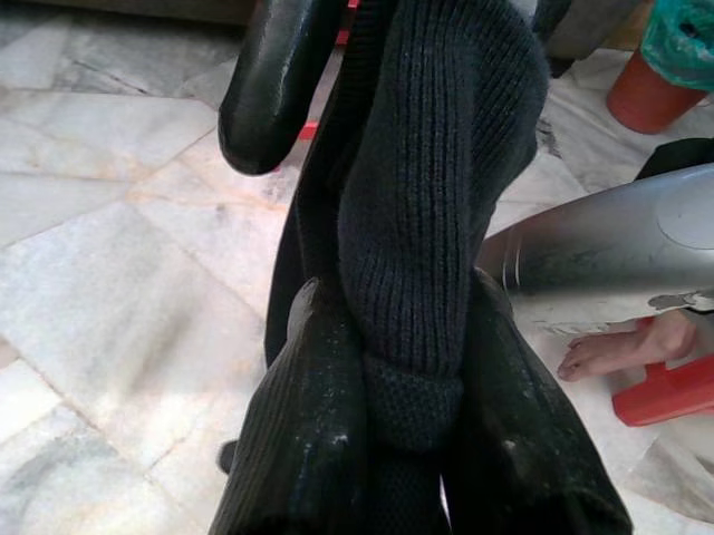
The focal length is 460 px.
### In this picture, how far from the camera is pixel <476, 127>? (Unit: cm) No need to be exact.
7 cm

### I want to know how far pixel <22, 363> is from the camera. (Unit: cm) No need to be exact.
76 cm

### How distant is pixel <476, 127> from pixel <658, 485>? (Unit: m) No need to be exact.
1.07 m

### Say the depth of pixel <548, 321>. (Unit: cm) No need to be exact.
35 cm

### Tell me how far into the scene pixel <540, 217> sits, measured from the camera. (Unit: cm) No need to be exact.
33 cm

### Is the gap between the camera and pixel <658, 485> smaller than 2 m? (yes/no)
yes

